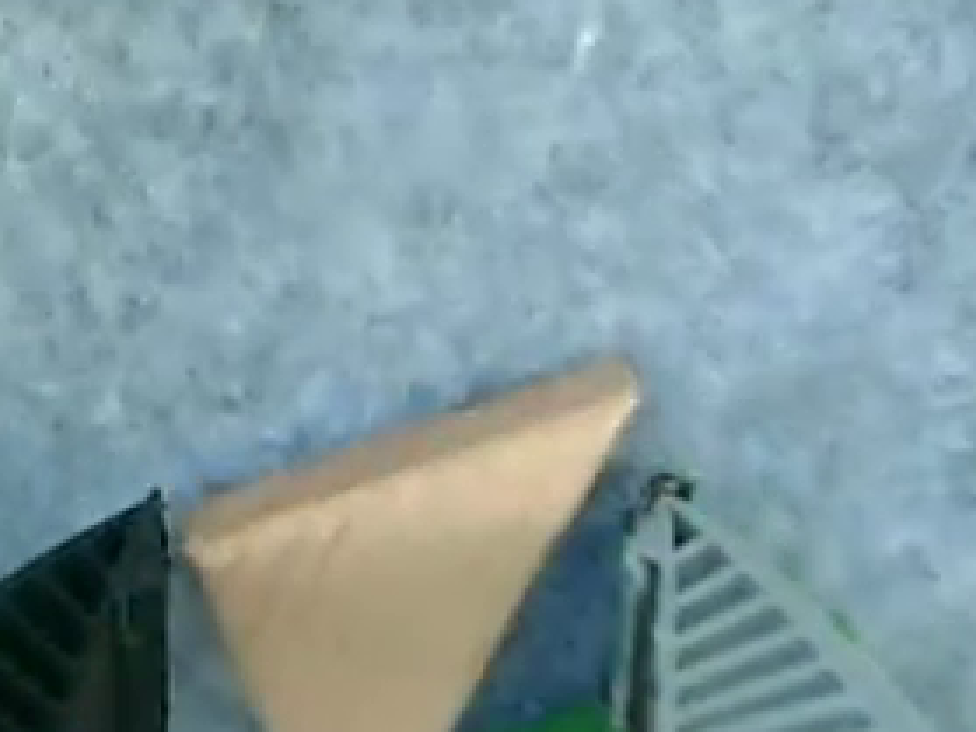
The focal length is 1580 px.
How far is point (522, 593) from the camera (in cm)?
11.4
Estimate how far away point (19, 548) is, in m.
0.125
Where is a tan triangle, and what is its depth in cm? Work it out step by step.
Pixel: (372, 569)
Endpoints: (238, 491), (501, 637)
Size in pixels = √((501 - 238)² + (637 - 491)²) = 301 px
True size ≈ 2.2 cm
Distance from the camera = focal length × true size / size in pixels = 1580 × 2.2 / 301 = 11.5 cm
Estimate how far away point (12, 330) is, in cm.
11.8
